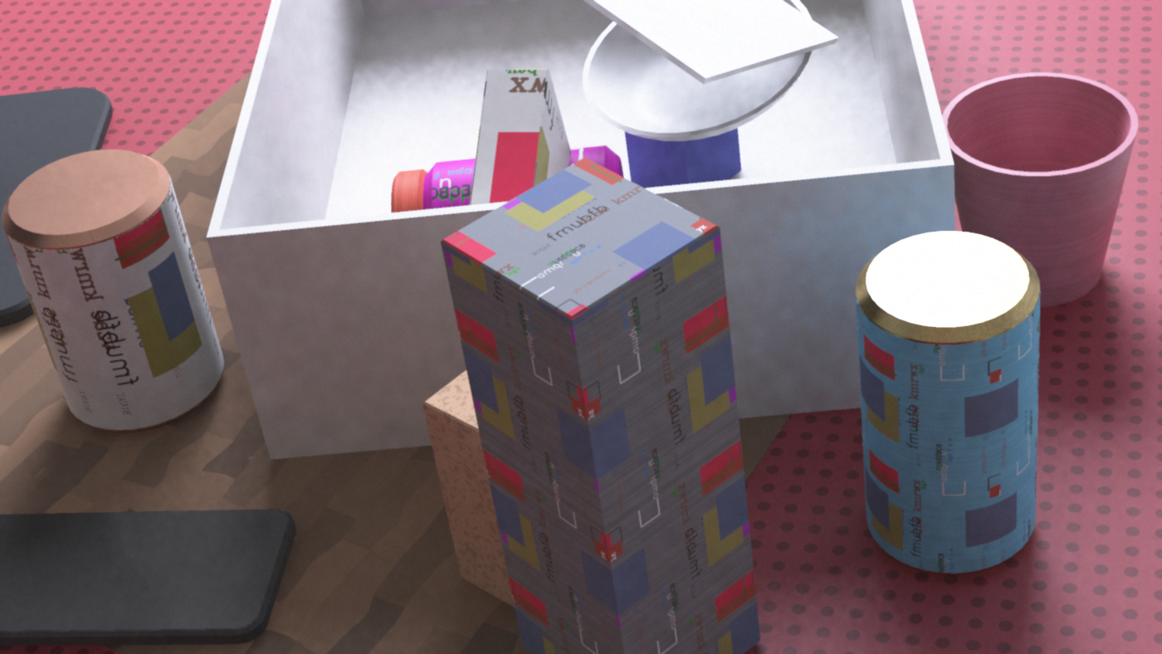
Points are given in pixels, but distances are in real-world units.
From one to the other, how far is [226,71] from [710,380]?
58.0cm

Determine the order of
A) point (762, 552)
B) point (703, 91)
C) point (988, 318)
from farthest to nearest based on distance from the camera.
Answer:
point (703, 91)
point (762, 552)
point (988, 318)

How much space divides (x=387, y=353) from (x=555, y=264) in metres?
0.22

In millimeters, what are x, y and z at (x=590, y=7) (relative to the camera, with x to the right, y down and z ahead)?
(6, -187, 1167)

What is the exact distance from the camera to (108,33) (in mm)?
1224

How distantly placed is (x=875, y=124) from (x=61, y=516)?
0.45m

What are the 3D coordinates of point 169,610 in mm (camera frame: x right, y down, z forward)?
(-165, 114, 800)

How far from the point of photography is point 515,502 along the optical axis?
71.2 cm

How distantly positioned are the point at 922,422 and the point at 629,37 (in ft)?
1.15

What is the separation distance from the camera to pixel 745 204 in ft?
2.61

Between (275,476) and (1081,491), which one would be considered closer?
(1081,491)

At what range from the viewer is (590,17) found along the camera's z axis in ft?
3.80

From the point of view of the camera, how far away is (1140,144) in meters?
0.99

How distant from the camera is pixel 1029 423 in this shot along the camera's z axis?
0.74 meters

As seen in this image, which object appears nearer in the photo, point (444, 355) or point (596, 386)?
point (596, 386)

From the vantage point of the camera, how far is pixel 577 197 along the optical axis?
66.5 cm

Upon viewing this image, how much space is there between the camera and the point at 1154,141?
993 millimetres
